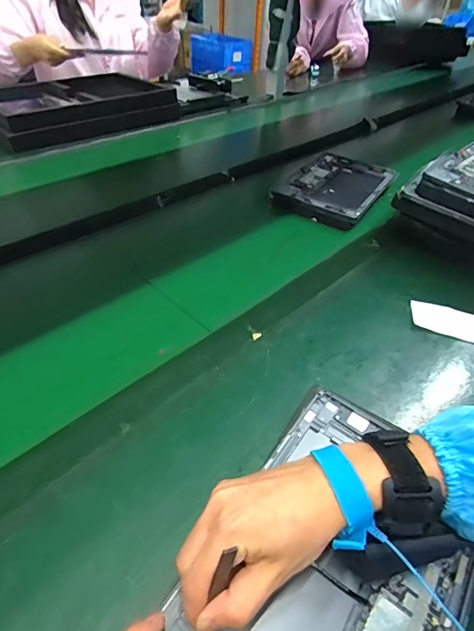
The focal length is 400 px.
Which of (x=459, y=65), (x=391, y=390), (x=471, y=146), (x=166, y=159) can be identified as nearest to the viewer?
(x=391, y=390)

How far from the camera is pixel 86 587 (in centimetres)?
29.2

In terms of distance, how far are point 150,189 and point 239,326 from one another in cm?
94.5

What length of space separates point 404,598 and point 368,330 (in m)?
0.300

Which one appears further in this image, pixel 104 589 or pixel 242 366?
pixel 242 366

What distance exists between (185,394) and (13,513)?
17.6 centimetres

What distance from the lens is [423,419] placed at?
0.416 meters

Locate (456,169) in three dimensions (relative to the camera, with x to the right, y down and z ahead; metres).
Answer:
(0.332, -0.221, 0.603)

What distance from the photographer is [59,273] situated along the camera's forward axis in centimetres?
90.5

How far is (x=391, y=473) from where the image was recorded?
25.6cm

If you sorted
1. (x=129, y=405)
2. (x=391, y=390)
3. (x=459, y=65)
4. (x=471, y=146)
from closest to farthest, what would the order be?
(x=129, y=405) → (x=391, y=390) → (x=471, y=146) → (x=459, y=65)

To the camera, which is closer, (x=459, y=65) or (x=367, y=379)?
(x=367, y=379)

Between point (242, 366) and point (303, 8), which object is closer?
point (242, 366)

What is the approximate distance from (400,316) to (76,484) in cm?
42.4

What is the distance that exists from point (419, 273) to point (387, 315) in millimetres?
117

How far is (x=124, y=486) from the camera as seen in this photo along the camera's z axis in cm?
34.1

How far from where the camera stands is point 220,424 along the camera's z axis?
396 mm

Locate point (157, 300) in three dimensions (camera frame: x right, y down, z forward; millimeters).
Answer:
(-107, -20, 533)

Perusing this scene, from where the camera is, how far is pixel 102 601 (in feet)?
0.937

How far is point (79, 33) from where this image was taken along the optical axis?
116.2cm

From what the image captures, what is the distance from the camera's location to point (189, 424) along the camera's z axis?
0.388 metres

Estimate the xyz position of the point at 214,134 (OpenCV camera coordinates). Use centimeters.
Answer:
(-7.4, -58.9, 129.0)

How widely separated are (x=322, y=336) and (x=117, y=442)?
0.267m
